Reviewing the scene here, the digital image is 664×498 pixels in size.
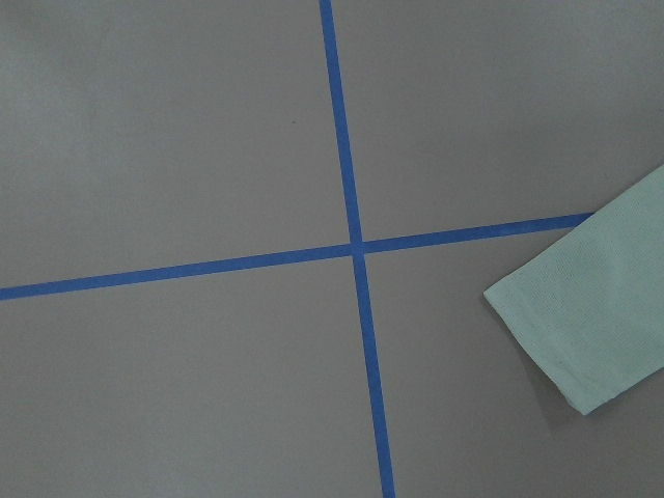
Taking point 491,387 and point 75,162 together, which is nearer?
point 491,387

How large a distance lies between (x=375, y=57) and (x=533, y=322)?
9.74 inches

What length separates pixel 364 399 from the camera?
382mm

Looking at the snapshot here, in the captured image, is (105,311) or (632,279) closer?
(632,279)

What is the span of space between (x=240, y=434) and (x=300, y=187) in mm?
204

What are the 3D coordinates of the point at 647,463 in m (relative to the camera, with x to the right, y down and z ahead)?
(0.241, 0.162, 0.367)

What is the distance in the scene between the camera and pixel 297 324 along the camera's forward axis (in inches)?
15.28

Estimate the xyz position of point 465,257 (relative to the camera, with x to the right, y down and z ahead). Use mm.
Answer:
(106, 5, 384)

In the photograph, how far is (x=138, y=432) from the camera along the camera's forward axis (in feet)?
1.282

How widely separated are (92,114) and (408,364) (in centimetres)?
33.5

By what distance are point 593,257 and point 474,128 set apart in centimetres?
13.8

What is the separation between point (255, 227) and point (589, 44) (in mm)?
308

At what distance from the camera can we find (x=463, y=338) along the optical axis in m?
0.380

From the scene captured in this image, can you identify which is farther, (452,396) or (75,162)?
(75,162)

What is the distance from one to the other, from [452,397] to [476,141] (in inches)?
8.05

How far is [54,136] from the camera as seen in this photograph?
1.343 feet

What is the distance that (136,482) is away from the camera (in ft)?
1.275

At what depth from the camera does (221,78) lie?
1.323 ft

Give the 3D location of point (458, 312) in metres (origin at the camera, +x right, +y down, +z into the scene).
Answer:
(0.099, 0.048, 0.382)

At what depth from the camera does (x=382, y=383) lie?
0.382m

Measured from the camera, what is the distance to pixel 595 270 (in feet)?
1.231
